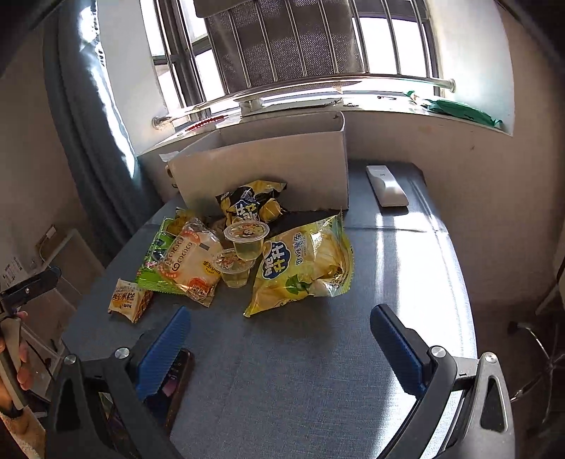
Q1. Which of the white remote at (387, 185) and the yellow chip bag at (304, 265) is at the greater distance from the camera?
A1. The white remote lies farther out.

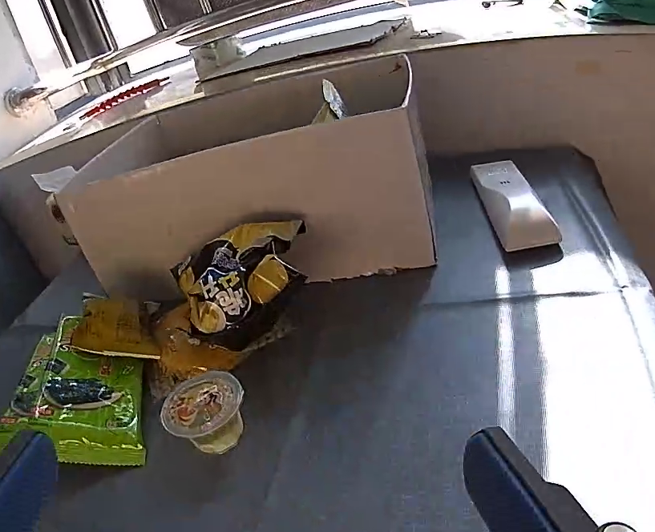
Q2. Which of pixel (185, 121) and the white remote at (514, 203) is at the greater distance from the camera?
A2. Pixel (185, 121) lies farther out.

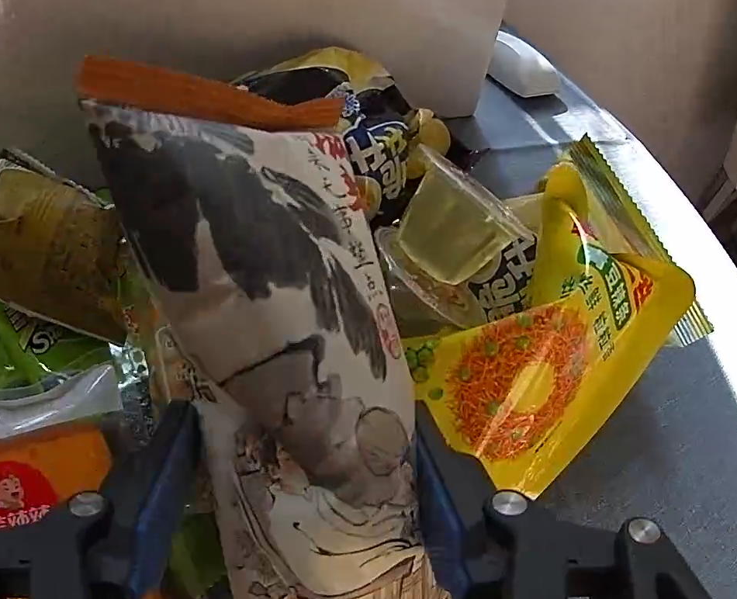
Q3. Which of the jelly cup at (456, 233) and the yellow bag at (541, 341) is at the greater distance from the camera?
A3. The jelly cup lies farther out.

